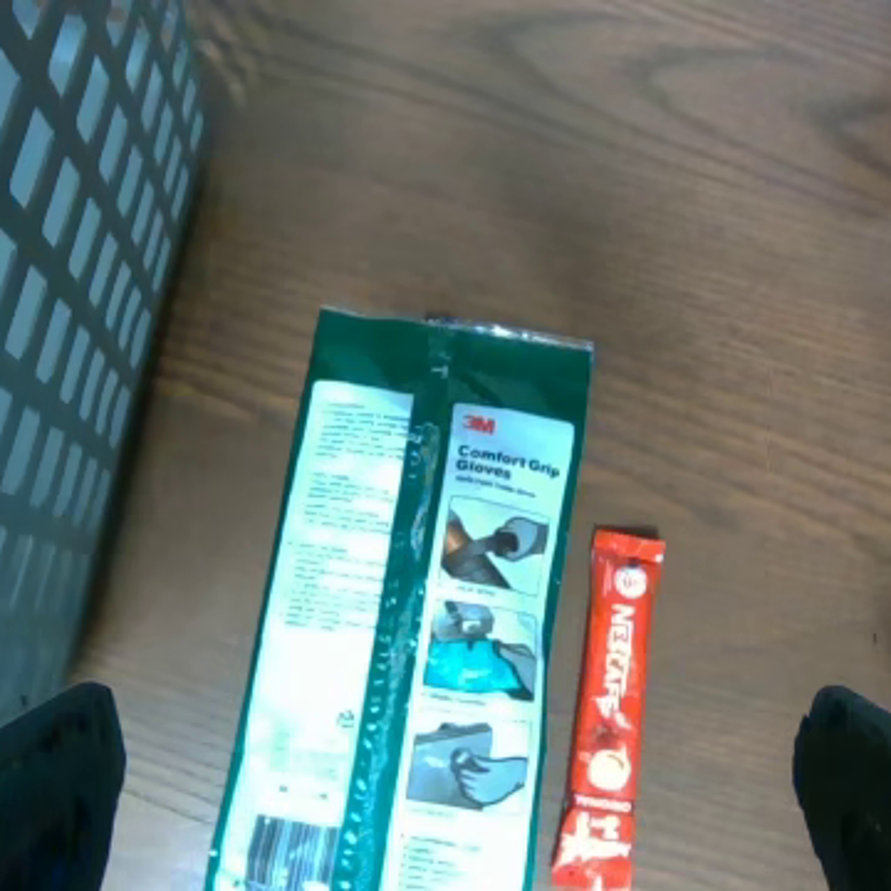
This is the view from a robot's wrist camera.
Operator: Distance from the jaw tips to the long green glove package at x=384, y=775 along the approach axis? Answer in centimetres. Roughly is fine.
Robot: Around 17 centimetres forward.
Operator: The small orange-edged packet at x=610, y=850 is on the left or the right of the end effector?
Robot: right
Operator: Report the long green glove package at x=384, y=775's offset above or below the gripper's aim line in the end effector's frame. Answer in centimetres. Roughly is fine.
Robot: For the arm to point straight at the long green glove package at x=384, y=775, its up/down shift in the gripper's frame is 20 centimetres down.
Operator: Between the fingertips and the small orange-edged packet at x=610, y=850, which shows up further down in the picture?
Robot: In the picture, the small orange-edged packet at x=610, y=850 appears further down.
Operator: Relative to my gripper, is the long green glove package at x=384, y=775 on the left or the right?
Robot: From what I can see, left.
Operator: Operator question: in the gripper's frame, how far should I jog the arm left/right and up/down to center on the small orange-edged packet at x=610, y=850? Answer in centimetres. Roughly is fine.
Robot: Move the gripper 7 centimetres right and 24 centimetres down.
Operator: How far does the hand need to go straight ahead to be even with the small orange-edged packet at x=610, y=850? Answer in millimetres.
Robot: Approx. 163 millimetres.
